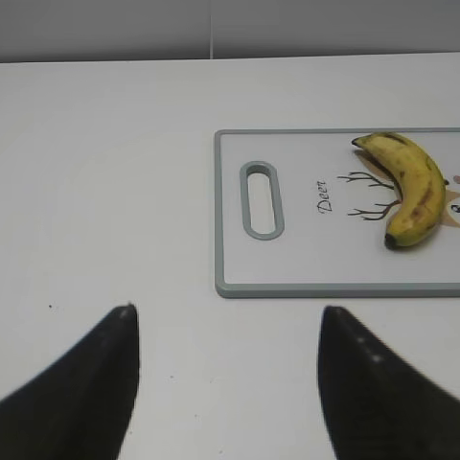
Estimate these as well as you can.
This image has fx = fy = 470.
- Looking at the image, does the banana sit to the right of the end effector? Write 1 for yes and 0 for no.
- 1
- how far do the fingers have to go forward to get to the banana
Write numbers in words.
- three hundred thirty millimetres
